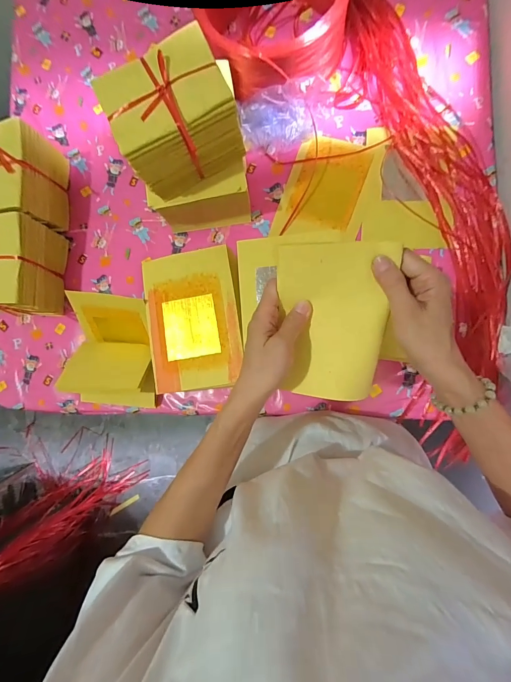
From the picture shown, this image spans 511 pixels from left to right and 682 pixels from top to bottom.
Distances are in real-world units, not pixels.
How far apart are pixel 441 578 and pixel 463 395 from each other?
161mm

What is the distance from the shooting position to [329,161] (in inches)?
24.73

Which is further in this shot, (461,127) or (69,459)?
(69,459)

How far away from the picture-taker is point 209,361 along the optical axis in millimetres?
549

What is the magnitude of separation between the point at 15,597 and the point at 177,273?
1.183 m

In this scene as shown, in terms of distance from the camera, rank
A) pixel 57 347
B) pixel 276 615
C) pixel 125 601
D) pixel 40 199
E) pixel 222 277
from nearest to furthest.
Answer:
pixel 276 615 → pixel 125 601 → pixel 222 277 → pixel 40 199 → pixel 57 347

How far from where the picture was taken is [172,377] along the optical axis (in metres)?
0.550

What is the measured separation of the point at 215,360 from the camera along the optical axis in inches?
21.59

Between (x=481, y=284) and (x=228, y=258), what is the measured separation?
433mm

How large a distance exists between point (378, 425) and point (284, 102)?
1.925ft

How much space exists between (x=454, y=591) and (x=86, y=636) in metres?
0.256

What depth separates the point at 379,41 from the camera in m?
0.623

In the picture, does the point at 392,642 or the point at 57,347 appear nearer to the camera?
the point at 392,642

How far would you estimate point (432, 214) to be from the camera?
592mm

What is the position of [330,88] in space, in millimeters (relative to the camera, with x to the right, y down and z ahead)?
(146, -491, 640)

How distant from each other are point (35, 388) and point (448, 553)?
0.734 m

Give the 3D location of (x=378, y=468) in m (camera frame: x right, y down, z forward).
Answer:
(0.115, 0.119, 0.308)

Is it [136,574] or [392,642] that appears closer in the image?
[392,642]

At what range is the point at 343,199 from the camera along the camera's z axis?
24.45 inches

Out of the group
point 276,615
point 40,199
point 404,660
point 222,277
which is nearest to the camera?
point 404,660

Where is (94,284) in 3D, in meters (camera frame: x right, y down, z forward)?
(-0.326, -0.115, 0.669)

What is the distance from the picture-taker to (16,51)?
2.360ft

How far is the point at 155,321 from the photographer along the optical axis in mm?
563
